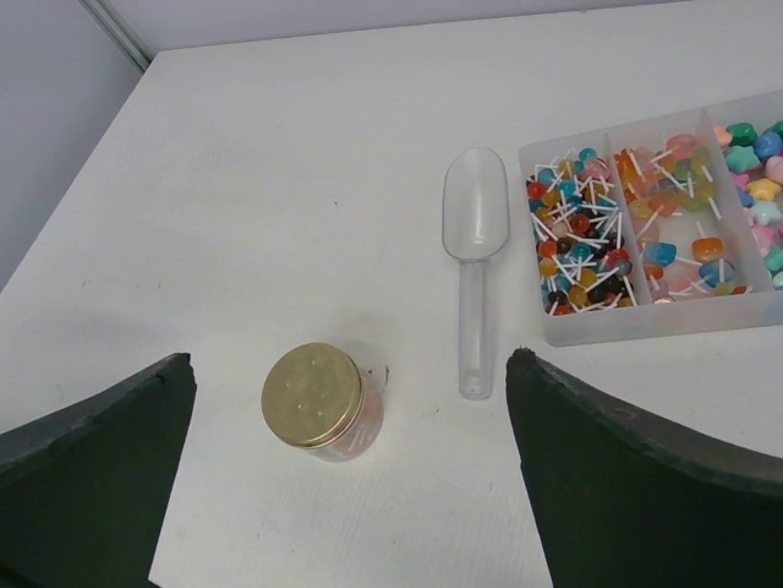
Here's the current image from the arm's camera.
the scoop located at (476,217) left/right of gripper - Right.
the jar lateral offset from the fingertips - Left by 2.3 centimeters.
the scoop approach depth from the gripper tips - 30.7 centimeters.
the jar forward separation from the fingertips along the gripper's pointing direction - 11.6 centimeters.
